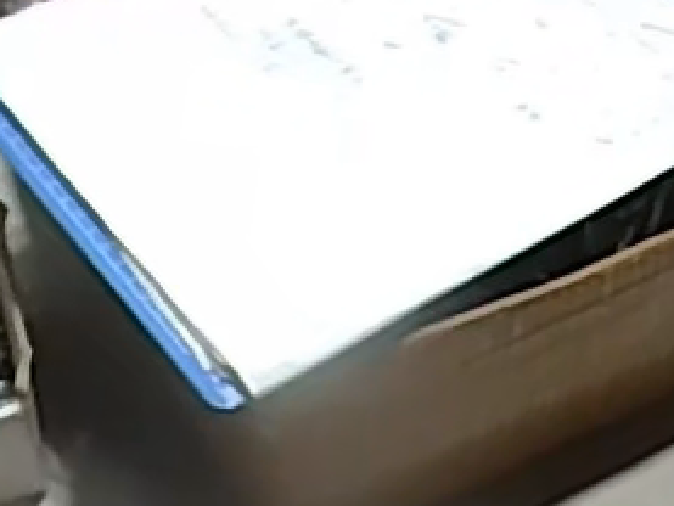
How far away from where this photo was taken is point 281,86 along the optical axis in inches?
23.75

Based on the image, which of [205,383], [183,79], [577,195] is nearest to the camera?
[205,383]

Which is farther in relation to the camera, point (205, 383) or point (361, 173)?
point (361, 173)

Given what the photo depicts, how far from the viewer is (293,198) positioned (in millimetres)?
563

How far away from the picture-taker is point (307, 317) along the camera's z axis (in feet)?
1.69

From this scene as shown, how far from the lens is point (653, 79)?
1.960 feet

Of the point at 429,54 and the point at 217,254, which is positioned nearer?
the point at 217,254

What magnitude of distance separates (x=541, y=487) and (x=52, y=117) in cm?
24.8

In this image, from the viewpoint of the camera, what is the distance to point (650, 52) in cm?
61.0

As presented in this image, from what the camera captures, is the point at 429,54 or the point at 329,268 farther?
the point at 429,54

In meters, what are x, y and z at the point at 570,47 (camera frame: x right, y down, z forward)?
(0.098, -0.087, 0.614)

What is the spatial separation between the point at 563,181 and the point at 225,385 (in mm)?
155

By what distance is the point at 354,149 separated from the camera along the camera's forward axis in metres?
0.58

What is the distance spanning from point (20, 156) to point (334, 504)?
18.1 cm

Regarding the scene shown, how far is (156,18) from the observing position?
0.63 metres

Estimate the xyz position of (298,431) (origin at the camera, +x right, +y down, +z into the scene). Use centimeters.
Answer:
(-1.5, 6.9, 58.0)

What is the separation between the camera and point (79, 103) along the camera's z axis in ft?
1.95

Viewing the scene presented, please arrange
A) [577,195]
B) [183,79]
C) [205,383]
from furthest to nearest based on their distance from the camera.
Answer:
[183,79]
[577,195]
[205,383]

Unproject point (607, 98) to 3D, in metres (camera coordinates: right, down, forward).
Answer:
(0.110, -0.063, 0.591)

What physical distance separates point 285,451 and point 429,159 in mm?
127

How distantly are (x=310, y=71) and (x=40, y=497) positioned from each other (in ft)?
0.68

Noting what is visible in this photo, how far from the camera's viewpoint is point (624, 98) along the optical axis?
59.0 centimetres

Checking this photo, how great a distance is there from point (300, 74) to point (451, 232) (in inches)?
4.32
